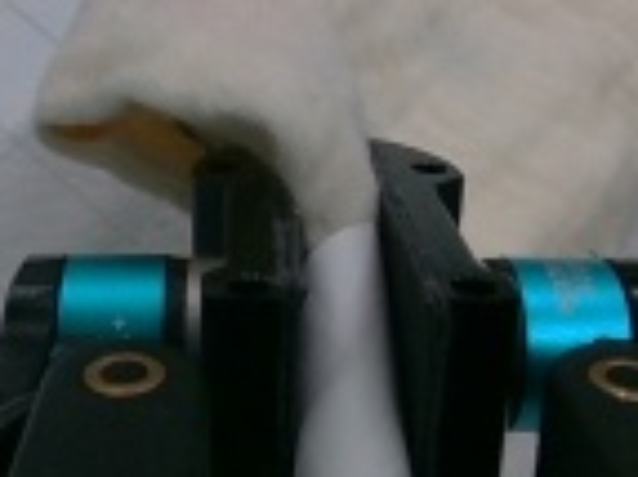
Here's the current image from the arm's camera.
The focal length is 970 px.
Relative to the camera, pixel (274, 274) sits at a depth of 8 cm.
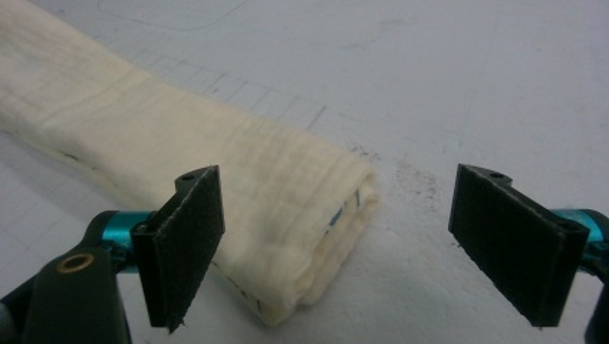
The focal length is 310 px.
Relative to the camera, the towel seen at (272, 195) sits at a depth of 13 cm.
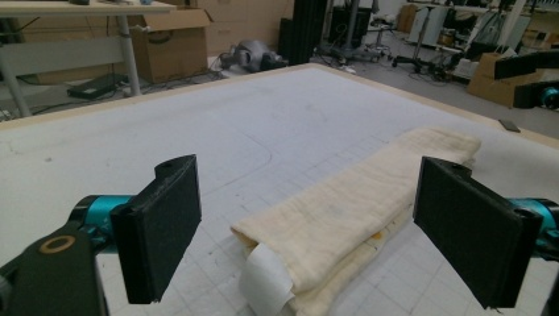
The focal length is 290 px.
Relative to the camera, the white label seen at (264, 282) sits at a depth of 16 cm.
